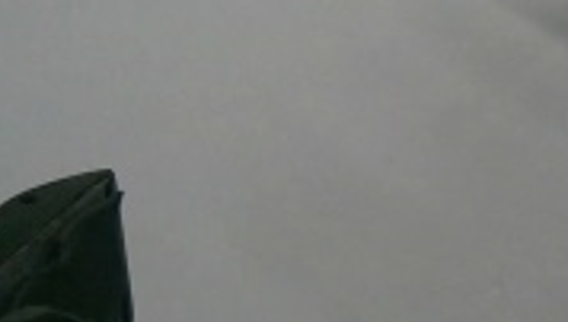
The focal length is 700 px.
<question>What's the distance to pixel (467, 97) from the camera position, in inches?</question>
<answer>The depth is 9.0 inches.</answer>
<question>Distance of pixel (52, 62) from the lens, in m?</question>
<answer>Looks like 0.269 meters.</answer>
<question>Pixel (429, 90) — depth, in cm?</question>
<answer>Estimated at 23.2 centimeters.</answer>
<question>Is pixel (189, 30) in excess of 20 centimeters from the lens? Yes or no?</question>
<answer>yes</answer>
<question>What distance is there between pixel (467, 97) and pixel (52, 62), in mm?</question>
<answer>About 150 millimeters apart.</answer>
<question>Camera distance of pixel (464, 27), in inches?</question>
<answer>9.6 inches, roughly.</answer>
